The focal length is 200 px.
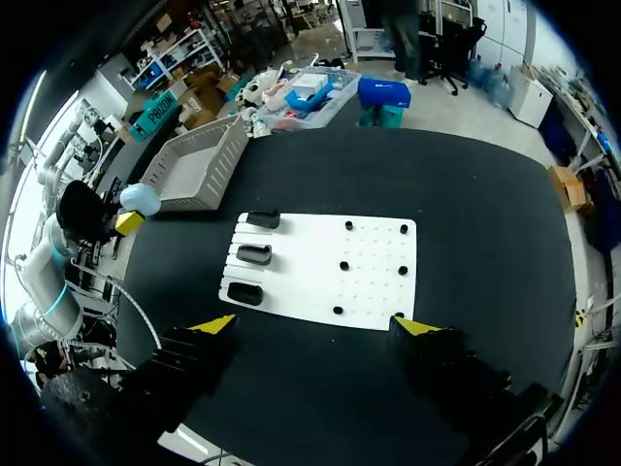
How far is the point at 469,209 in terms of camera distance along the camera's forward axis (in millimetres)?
268

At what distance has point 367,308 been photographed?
25.4cm

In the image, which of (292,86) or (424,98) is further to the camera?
(424,98)

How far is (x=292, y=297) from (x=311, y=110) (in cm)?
64.2

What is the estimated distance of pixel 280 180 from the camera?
0.38 m

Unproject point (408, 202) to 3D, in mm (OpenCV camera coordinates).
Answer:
(149, -66, 300)

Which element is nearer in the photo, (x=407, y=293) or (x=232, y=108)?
(x=407, y=293)

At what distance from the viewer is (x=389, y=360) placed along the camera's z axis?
0.23 metres

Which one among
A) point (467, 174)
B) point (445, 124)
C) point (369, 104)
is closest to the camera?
point (467, 174)

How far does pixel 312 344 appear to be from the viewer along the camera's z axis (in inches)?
10.22

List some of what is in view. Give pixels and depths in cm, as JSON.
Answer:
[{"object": "board", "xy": [369, 282], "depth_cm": 26.6}, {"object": "grey box", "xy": [194, 163], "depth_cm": 49.9}]

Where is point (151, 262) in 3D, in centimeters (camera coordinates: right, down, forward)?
(-41.9, 4.8, 40.3)

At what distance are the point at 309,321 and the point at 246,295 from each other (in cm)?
9.3

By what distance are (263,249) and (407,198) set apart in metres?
0.24

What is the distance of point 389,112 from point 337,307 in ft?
3.99

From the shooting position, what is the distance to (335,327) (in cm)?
26.1

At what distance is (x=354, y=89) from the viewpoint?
60.3cm

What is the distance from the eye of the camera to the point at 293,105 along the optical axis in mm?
624
